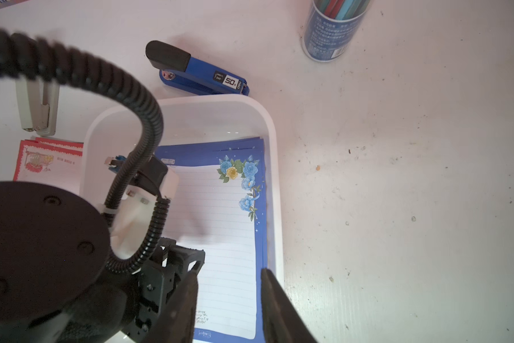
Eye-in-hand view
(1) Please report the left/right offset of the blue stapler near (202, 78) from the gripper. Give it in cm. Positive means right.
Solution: -4.2
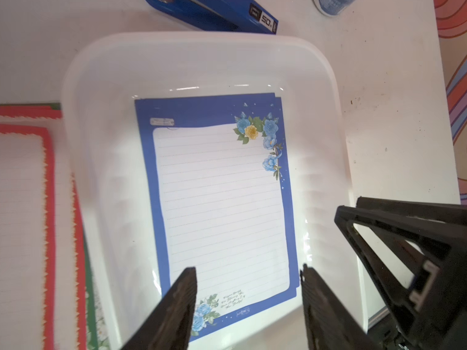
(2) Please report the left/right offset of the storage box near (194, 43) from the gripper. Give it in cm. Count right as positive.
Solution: -4.4
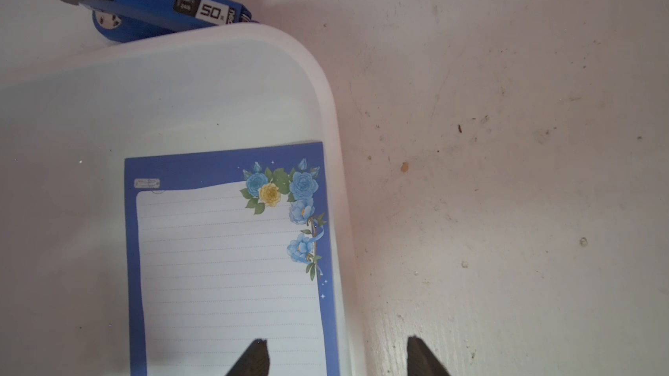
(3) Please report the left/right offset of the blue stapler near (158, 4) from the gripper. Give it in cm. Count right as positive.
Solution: -12.5
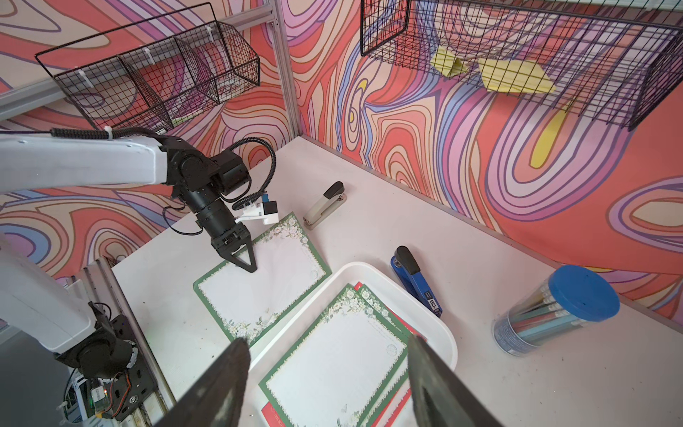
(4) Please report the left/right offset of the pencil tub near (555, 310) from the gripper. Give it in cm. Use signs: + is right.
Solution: +30.9
